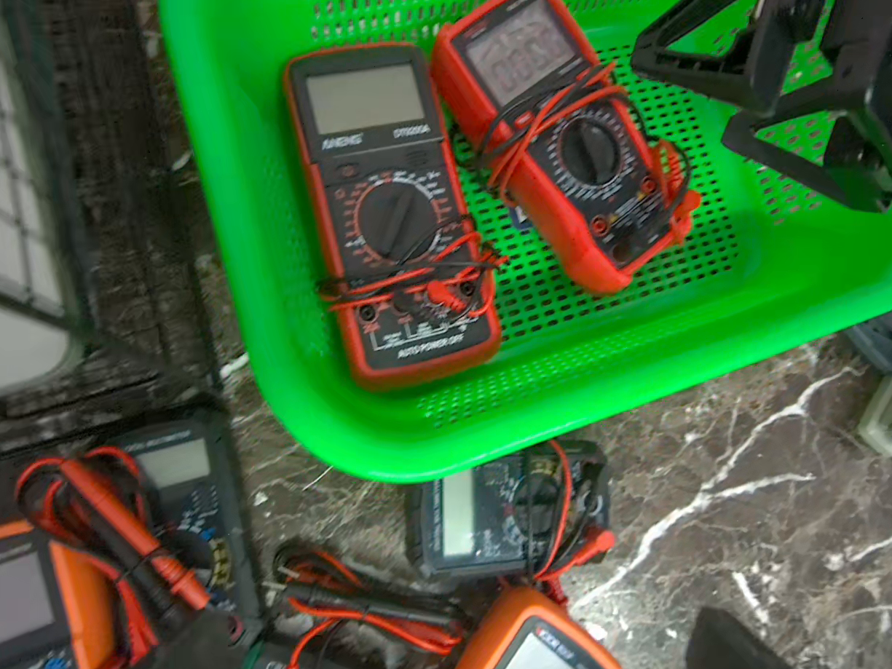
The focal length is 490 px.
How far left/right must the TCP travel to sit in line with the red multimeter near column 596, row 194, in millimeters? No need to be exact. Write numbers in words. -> eighty millimetres to the right
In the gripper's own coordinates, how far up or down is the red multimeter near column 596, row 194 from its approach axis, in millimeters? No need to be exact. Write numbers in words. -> forty-one millimetres up
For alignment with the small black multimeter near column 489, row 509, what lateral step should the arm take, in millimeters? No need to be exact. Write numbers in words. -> eighteen millimetres to the right
